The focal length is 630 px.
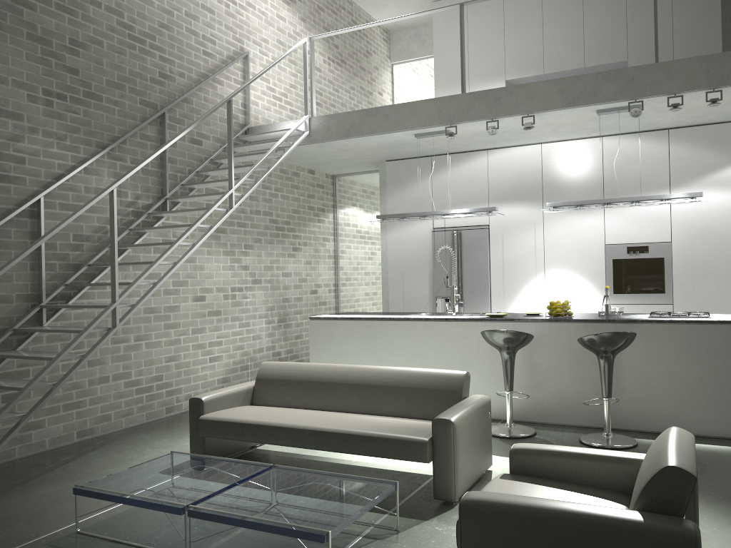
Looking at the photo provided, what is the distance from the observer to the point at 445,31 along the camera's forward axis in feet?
34.5

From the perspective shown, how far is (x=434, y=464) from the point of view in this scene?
3863mm

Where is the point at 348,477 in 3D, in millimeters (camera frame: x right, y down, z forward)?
(-100, 1161, 3607)

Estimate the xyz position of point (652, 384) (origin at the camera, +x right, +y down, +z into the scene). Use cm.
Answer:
(246, 95, 544)

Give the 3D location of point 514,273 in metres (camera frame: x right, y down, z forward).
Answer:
(1.85, 0.00, 7.88)

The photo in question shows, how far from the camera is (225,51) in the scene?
7.54m

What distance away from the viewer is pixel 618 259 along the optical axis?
24.0ft

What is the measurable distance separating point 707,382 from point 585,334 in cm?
103

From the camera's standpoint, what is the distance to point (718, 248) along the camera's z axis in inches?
271

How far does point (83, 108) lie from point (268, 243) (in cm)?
301

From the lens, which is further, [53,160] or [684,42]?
[684,42]

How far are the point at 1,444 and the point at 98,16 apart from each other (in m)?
3.98

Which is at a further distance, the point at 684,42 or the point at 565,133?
the point at 684,42

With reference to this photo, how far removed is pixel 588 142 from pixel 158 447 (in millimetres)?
5737

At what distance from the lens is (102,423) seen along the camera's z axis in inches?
230

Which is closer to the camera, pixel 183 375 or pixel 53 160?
pixel 53 160

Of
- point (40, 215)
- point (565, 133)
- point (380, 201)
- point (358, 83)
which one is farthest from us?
point (358, 83)

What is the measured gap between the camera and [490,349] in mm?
6083

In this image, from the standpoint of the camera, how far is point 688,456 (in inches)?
93.6

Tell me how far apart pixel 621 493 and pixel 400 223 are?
19.5ft

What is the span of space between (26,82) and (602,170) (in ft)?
19.7

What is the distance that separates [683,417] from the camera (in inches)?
210

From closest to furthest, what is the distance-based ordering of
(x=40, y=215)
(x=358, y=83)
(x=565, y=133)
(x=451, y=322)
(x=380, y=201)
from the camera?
1. (x=40, y=215)
2. (x=451, y=322)
3. (x=565, y=133)
4. (x=380, y=201)
5. (x=358, y=83)
